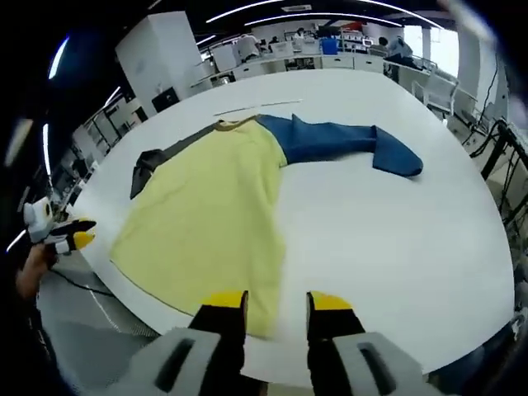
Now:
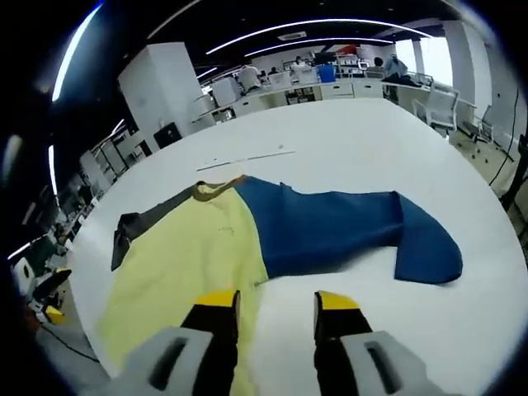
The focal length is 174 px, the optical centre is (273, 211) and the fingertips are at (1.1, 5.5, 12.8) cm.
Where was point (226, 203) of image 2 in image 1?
[247, 129]
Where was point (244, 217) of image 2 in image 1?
[264, 135]
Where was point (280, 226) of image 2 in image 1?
[294, 138]
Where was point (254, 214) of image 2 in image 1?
[273, 133]
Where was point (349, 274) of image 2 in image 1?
[341, 163]
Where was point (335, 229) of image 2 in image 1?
[331, 140]
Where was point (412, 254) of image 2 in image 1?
[384, 156]
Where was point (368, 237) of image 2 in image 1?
[352, 142]
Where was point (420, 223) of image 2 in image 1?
[389, 141]
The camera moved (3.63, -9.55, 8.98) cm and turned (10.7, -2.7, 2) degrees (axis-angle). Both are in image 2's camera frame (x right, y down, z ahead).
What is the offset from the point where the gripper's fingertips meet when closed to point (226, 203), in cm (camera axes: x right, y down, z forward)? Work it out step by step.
Match in image 1: (247, 129)
Lens distortion: too large to triangulate
Depth ≈ 28.7 cm
Right of the camera ≈ -8.0 cm
Down from the camera ≈ -1.4 cm
Offset = (right, down, depth) - fingertips = (-8.0, -1.4, 28.7) - (1.1, 5.5, 12.8) = (-9.1, -6.9, 15.9) cm
Is that point where the fingertips would close? no
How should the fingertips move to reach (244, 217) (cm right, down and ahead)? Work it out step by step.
Match in image 1: (264, 135)
Lens distortion: too large to triangulate
Depth ≈ 24.9 cm
Right of the camera = (x - centre x) · depth / focal length = (244 - 273) · 24.9 / 174 = -4.1 cm
Down from the camera = (y - centre y) · depth / focal length = (217 - 211) · 24.9 / 174 = 0.9 cm
Offset = (right, down, depth) - fingertips = (-4.1, 0.9, 24.9) - (1.1, 5.5, 12.8) = (-5.2, -4.6, 12.1) cm
Is that point where the fingertips would close? no
